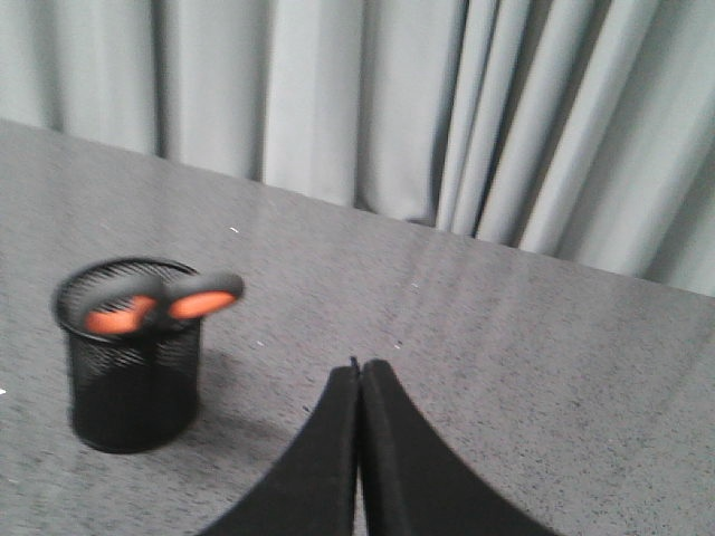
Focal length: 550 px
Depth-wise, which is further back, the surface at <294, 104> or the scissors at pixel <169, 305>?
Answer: The surface at <294, 104>
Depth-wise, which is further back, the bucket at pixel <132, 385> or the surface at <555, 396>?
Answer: The surface at <555, 396>
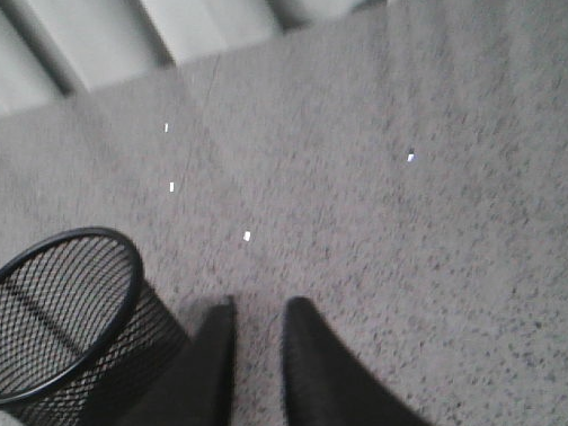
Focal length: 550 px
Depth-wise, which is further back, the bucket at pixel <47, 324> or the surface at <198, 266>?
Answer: The surface at <198, 266>
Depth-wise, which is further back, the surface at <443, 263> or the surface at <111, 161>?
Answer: The surface at <111, 161>
